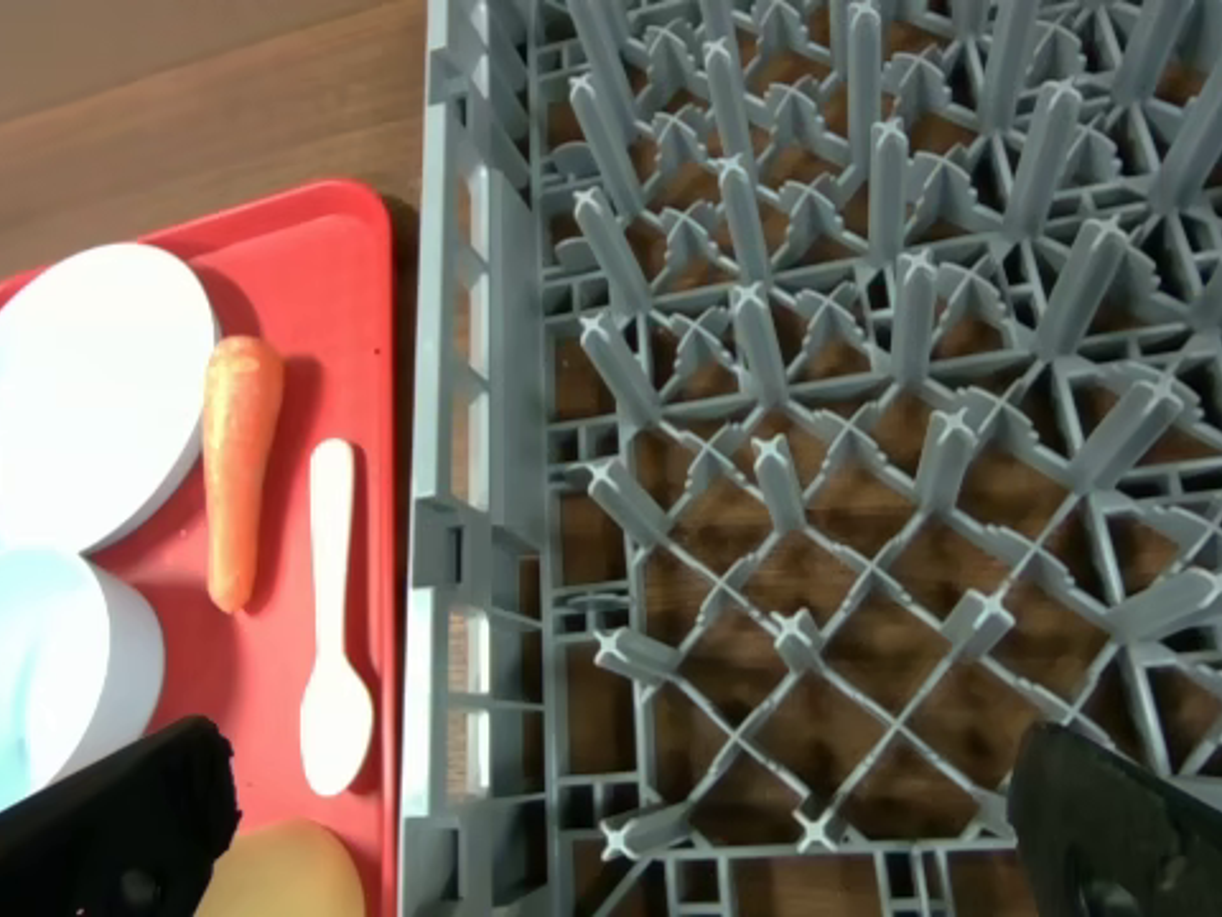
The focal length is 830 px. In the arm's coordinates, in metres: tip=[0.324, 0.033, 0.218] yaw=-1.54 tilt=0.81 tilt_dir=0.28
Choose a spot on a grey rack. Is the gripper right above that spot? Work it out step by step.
Grey rack: pixel (882, 383)
Spot straight below the gripper: (774, 760)
Error right in the picture: about 0.050 m
Error up in the picture: about 0.141 m
Picture right, in the arm's axes = (cos(yaw), sin(yaw)) = (cos(-1.54), sin(-1.54)) = (0.031, -1.000)
Picture up, in the arm's axes = (-sin(yaw), cos(yaw)) = (1.000, 0.031)
Move = error right * picture right + error up * picture up = 0.050 * (0.031, -1.000) + 0.141 * (1.000, 0.031) = (0.143, -0.046) m
Target = tip + move = (0.324, 0.033) + (0.143, -0.046) = (0.467, -0.013) m
Length of the move = sqrt(0.143^2 + (-0.046)^2) = 0.150 m
Lined up (within 0.02 m)? 0.150 >= 0.02, so no
